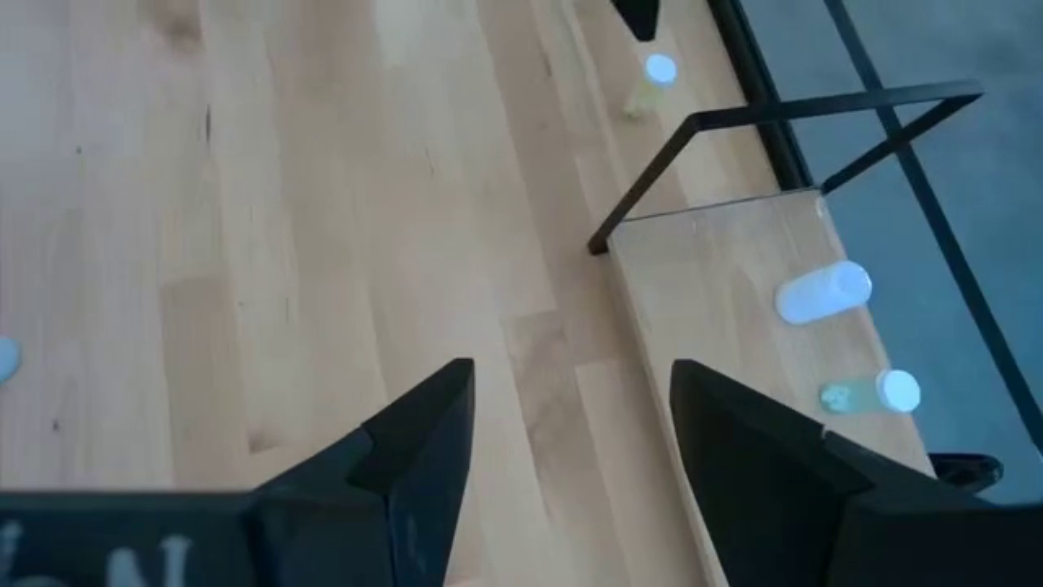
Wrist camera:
**Question:** I'm wondering whether the small bottle seen at [831, 291] is less wide than 5 cm. Answer yes or no.
**Answer:** yes

**Question:** The length of the small bottle seen at [831, 291] is what? In cm, please. Digits only.
**Answer:** 6.5

**Question:** Work out how far the pale blue-white cap seen at [660, 67] is from the camera's viewpoint. In cm, please. Digits only.
**Answer:** 43.0

